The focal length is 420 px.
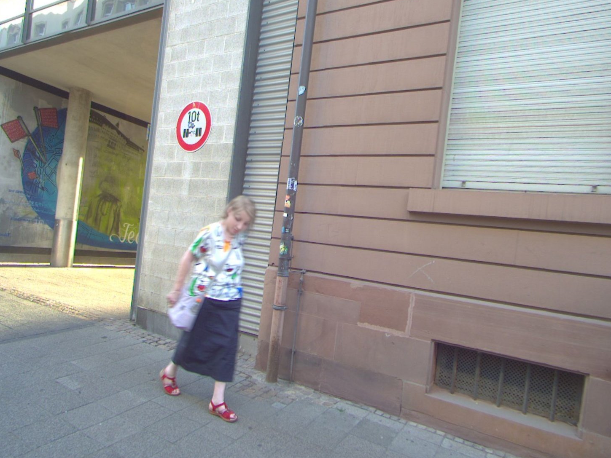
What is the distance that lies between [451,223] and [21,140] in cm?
1012

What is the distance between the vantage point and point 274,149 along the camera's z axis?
15.1 ft

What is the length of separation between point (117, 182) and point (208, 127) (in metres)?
8.22

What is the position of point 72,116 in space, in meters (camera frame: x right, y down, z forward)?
(-5.60, -2.60, 9.92)

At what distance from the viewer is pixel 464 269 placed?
332cm

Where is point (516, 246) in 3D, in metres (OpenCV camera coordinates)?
(1.57, 0.13, 3.16)

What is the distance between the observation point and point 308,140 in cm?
412

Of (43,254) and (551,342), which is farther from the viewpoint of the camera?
(43,254)

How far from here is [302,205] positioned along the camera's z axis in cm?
410

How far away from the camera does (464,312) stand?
3.24 m

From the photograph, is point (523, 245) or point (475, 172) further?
point (475, 172)

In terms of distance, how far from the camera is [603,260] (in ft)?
9.49

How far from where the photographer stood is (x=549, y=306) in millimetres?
3025

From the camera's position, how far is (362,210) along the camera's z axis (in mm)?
3777

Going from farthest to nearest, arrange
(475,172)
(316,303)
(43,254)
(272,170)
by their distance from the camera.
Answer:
1. (43,254)
2. (272,170)
3. (316,303)
4. (475,172)

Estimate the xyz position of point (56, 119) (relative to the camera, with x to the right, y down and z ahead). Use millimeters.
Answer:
(-6200, -2614, 10236)

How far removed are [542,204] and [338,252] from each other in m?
1.65

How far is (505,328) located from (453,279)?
0.50m

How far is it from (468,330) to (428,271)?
536mm

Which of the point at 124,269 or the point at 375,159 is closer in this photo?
the point at 375,159

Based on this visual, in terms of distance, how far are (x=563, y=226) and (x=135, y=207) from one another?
460 inches

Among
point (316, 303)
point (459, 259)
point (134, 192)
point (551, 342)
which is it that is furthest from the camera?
point (134, 192)

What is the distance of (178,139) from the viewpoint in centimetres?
499
